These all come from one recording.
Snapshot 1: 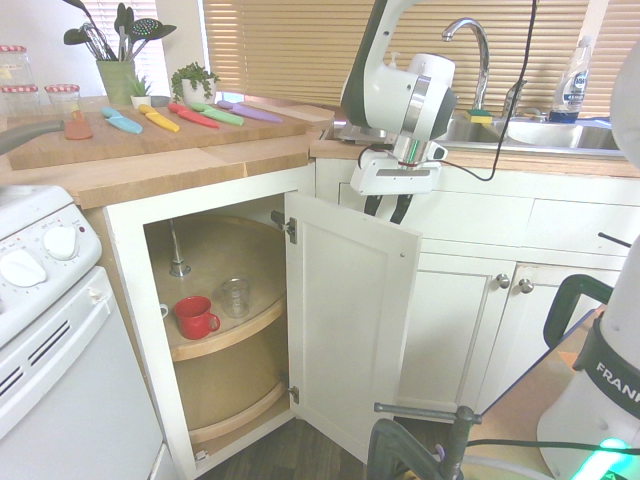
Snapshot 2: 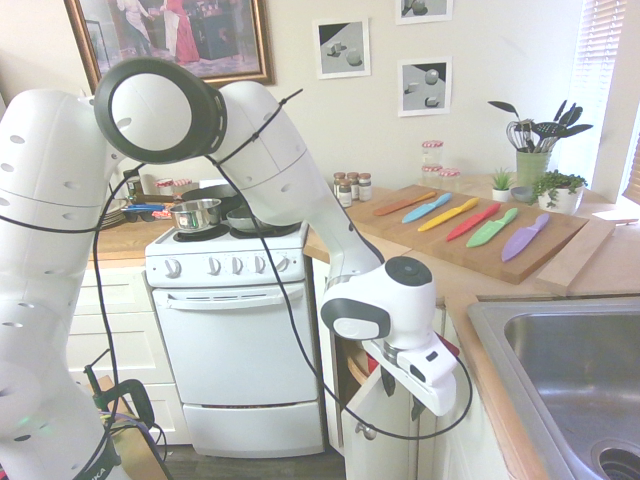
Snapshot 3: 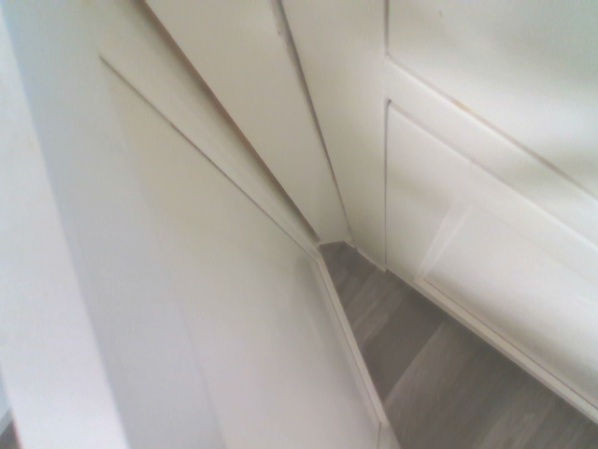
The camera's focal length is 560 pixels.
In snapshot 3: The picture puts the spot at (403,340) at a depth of 34 in.
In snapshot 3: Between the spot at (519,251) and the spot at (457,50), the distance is 7 in.
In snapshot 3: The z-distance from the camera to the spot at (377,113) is 11 in.
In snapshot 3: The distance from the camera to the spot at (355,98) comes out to 11 in.
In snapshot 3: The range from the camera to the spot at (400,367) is 34 in.
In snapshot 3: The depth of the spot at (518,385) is 33 in.
